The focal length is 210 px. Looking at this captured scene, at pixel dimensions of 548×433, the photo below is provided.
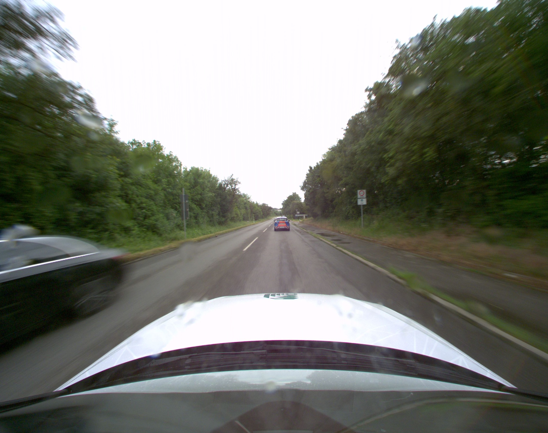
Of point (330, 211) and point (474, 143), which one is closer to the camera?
point (474, 143)

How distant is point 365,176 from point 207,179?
77.9 feet

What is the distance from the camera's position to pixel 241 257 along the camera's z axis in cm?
771

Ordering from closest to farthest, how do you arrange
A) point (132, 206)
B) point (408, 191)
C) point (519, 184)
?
1. point (519, 184)
2. point (408, 191)
3. point (132, 206)

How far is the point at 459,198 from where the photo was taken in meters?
8.10

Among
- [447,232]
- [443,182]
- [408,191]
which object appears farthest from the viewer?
[408,191]

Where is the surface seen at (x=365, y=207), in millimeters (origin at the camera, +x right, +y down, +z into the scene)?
(7378, -661, 17261)

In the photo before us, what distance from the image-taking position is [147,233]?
1492 centimetres

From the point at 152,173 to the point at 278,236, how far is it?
48.7 ft

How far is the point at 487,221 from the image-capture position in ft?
21.6

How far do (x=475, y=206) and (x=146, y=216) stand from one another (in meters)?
18.9

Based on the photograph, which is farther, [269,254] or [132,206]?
[132,206]

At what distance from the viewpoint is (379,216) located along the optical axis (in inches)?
557

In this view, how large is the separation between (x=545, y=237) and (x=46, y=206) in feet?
56.4

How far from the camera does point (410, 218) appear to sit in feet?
36.4

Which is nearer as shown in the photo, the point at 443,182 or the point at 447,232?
the point at 447,232

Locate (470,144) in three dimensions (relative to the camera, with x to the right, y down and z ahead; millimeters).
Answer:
(6320, -2281, 6733)

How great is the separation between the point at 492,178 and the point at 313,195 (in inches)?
957

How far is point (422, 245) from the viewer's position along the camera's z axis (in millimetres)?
7533

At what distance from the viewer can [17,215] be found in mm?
8082

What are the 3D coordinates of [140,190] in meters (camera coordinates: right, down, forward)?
(-10.47, -1.89, 15.68)

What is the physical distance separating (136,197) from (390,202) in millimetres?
18568

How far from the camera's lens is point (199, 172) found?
92.7 ft
